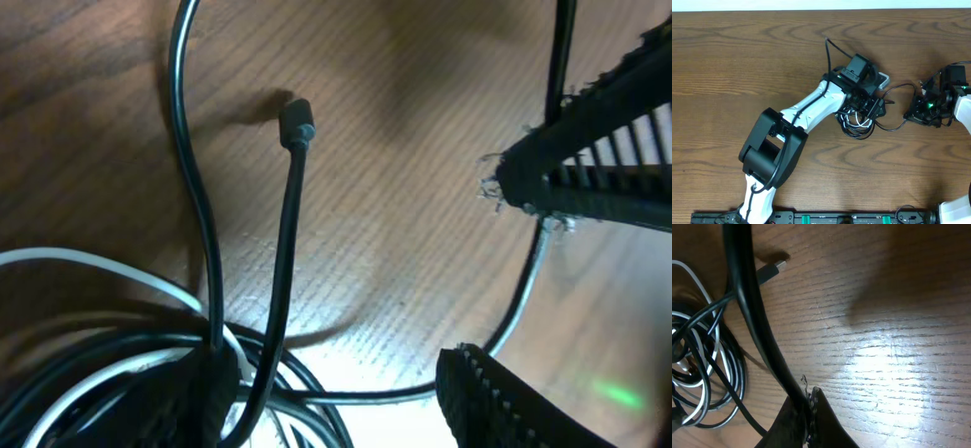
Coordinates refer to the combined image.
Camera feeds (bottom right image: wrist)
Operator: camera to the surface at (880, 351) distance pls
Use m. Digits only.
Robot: 0.124
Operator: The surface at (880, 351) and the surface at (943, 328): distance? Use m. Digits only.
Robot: 0.034
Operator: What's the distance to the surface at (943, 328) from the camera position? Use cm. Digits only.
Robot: 10.7
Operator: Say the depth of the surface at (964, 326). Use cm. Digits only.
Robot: 10.3
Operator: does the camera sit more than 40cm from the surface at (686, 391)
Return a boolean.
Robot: false
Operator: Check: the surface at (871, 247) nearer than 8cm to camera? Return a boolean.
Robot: false
